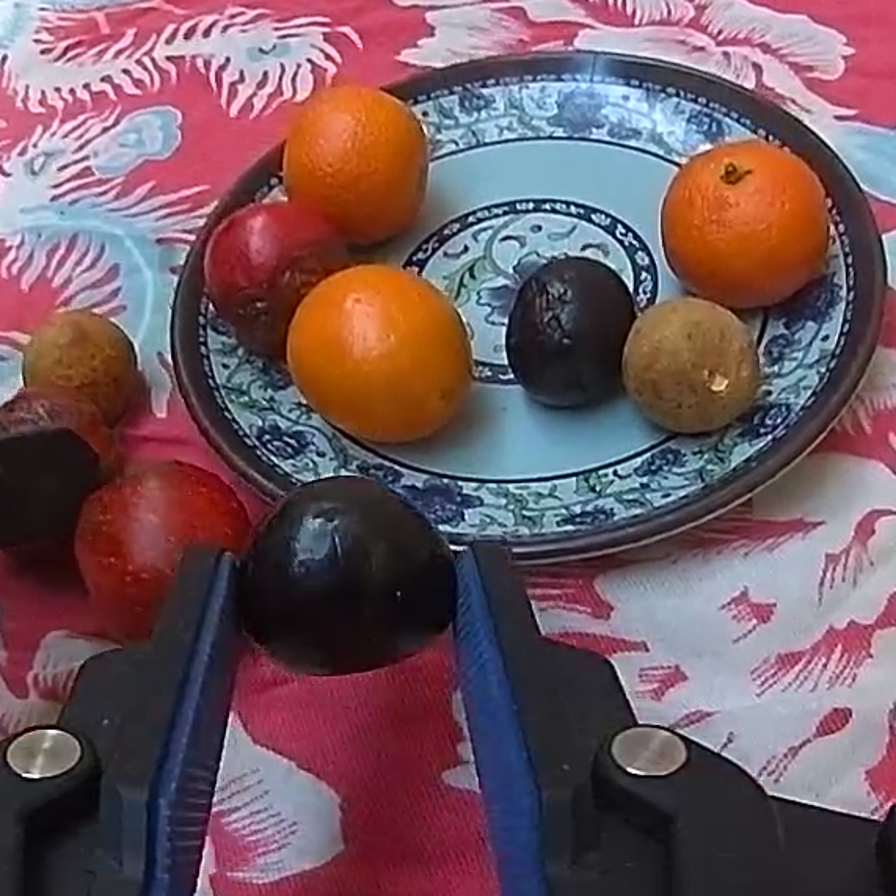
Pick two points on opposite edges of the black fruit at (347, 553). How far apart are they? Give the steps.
Physical size ≈ 2.5 cm
Edge pixels: (347, 477), (347, 673)
Size in pixels = 673 - 477 = 196 px
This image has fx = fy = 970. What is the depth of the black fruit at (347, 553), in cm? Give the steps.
Depth = focal length · physical size / size in pixels = 970 · 2.5 / 196 = 12.4 cm
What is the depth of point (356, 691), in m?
0.150
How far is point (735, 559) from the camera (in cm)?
14.7
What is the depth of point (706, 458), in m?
0.159
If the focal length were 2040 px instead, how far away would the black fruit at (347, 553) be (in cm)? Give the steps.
Depth = focal length · physical size / size in pixels = 2040 · 2.5 / 196 = 26.0 cm
